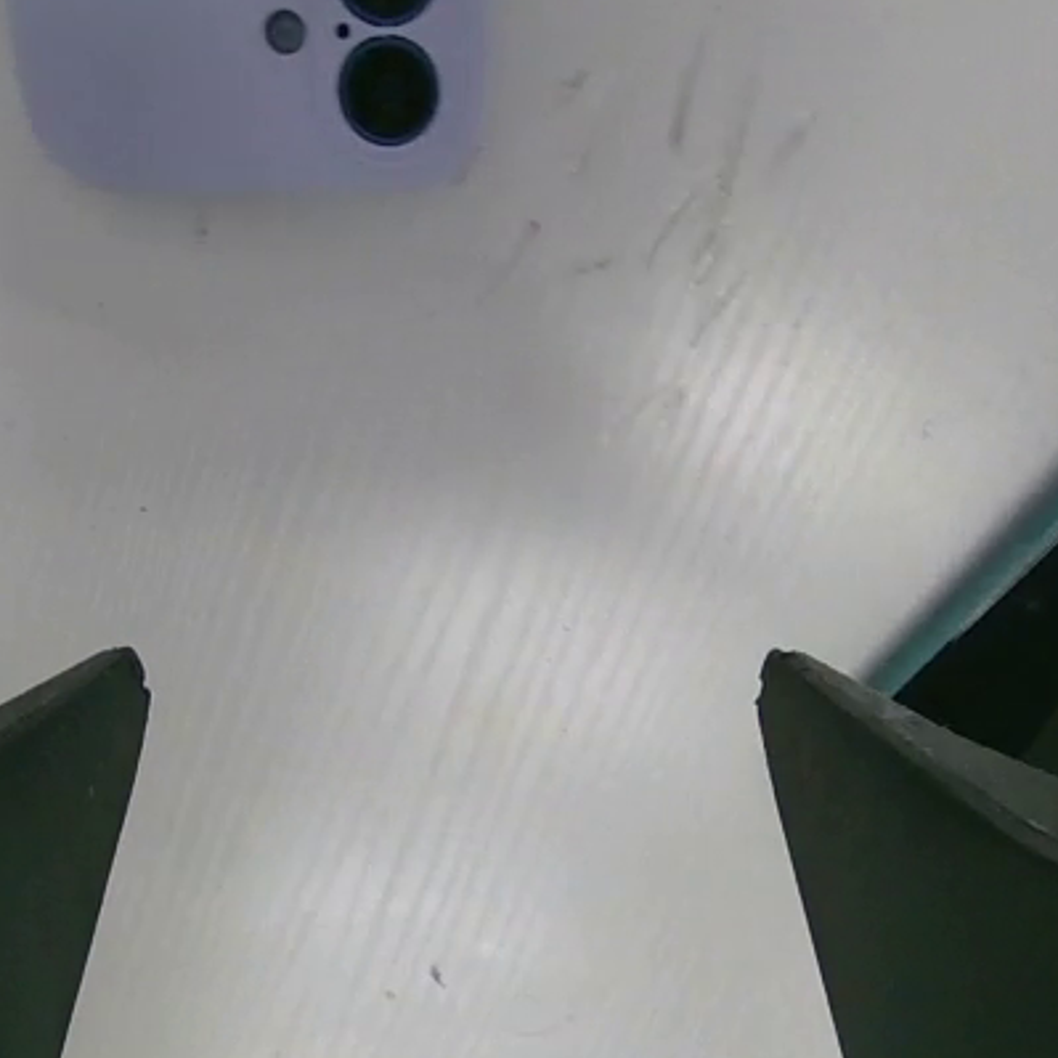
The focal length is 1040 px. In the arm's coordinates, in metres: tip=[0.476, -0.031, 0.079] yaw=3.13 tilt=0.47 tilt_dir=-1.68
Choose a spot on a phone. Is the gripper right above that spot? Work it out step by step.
Phone: pixel (210, 46)
Going straight down, the gripper lands at: (439, 514)
Offset right in the picture ≈ -0.035 m
Offset up in the picture ≈ 0.083 m
Picture right, in the arm's axes = (cos(yaw), sin(yaw)) = (cos(3.13), sin(3.13)) = (-1.000, 0.012)
Picture up, in the arm's axes = (-sin(yaw), cos(yaw)) = (-0.012, -1.000)
Move = offset right × picture right + offset up × picture up = -0.035 × (-1.000, 0.012) + 0.083 × (-0.012, -1.000) = (0.034, -0.083) m
Target = tip + move = (0.476, -0.031) + (0.034, -0.083) = (0.510, -0.114) m
Length of the move = √(0.034² + (-0.083)²) = 0.090 m
Lined up (within 0.02 m)? 0.090 ≥ 0.02, so no
